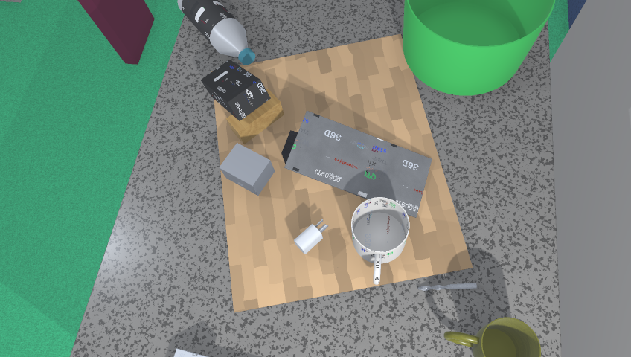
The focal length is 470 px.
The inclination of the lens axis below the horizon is 66°.
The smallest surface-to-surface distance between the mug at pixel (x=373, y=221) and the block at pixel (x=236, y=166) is 172 mm.
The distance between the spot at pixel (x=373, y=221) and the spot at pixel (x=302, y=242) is 125 mm.
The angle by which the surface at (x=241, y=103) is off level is 63°.
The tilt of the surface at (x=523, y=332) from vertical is 2°.
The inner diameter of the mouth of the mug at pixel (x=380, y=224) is 83 mm.
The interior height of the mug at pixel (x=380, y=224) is 67 mm.
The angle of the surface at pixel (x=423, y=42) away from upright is 2°.
